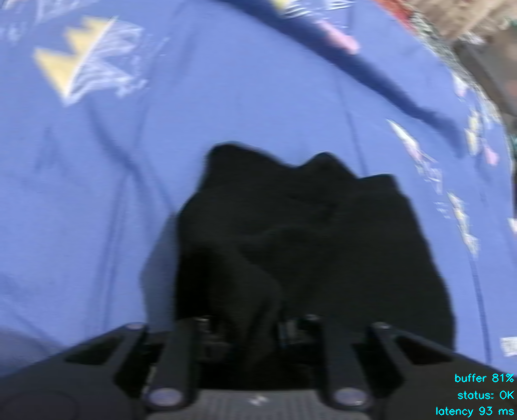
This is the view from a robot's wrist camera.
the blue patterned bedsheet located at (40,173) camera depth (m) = 0.155
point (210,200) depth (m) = 0.183
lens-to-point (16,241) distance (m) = 0.131
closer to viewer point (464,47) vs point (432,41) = point (432,41)
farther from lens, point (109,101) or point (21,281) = point (109,101)
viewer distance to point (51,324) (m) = 0.124
